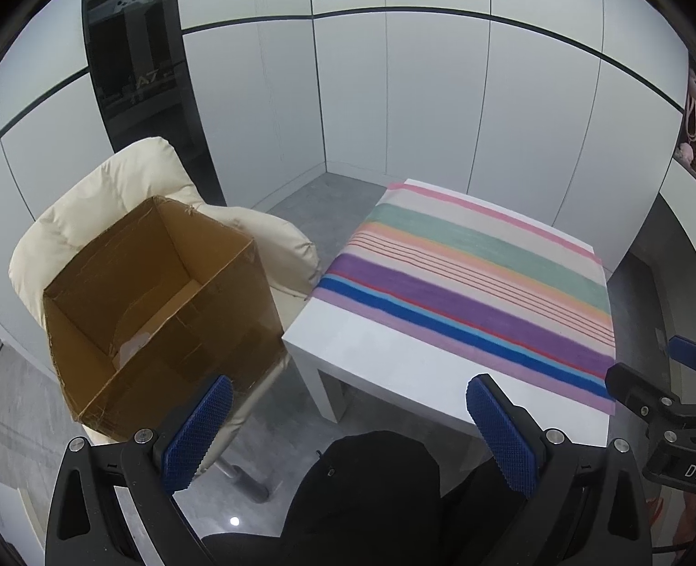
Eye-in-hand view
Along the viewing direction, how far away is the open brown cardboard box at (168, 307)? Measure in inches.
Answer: 19.2 inches.
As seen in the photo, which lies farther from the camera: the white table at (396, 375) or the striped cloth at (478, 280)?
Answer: The striped cloth.
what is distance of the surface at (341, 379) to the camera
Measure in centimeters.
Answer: 38.6 centimeters.
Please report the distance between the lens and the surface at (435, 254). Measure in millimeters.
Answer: 500 millimeters.
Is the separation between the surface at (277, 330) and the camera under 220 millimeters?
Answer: No.
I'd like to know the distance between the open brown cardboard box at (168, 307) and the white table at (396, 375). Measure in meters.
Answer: 0.459 meters.
